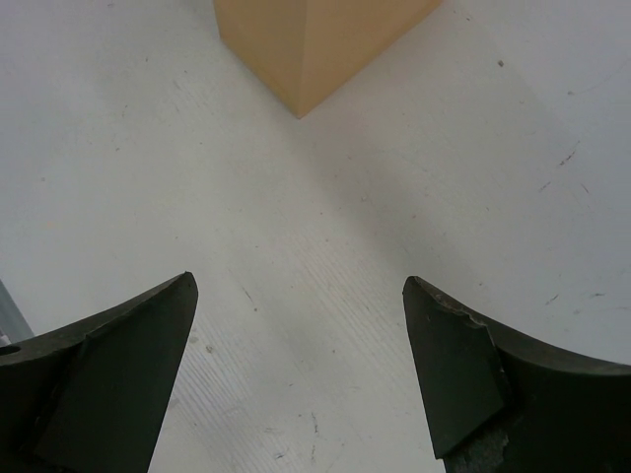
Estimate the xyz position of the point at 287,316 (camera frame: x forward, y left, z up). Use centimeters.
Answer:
(31.8, 2.3, -6.1)

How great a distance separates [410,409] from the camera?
1.020 ft

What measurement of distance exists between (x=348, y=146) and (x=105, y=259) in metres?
0.229

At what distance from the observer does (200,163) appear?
0.336 m

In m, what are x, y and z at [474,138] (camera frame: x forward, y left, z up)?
(0.357, -0.148, 0.097)

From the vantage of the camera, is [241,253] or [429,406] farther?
[241,253]

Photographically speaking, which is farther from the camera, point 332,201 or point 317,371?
point 332,201

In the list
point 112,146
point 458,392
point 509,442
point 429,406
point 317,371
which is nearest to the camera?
point 509,442

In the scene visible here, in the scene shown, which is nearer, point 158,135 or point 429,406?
point 429,406

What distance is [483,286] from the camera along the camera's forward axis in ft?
1.092

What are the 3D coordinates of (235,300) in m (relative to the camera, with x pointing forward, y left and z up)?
(0.317, 0.066, -0.047)

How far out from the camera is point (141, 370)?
10.3 centimetres

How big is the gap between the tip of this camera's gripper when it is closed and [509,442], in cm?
9.2

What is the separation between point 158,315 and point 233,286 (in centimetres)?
20.7

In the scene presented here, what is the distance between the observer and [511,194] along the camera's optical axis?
1.147 ft

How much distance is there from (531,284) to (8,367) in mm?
365

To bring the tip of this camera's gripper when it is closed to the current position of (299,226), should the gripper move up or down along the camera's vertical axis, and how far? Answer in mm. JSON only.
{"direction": "up", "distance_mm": 30}

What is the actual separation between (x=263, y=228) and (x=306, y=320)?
0.086 m

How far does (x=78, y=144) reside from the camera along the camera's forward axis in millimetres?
332

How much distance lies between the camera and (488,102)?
36.4 cm

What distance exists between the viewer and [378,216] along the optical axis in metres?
0.338

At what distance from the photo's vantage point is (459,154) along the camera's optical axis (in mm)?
353

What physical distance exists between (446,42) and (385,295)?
9.94 inches

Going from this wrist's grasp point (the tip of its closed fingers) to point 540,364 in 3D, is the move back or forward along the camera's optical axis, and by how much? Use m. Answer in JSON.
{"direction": "back", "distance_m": 0.082}

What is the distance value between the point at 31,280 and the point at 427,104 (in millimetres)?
375

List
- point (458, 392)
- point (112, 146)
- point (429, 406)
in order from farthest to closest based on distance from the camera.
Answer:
point (112, 146)
point (429, 406)
point (458, 392)

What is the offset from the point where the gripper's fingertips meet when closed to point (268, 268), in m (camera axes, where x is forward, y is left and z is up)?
(0.174, 0.033, -0.005)
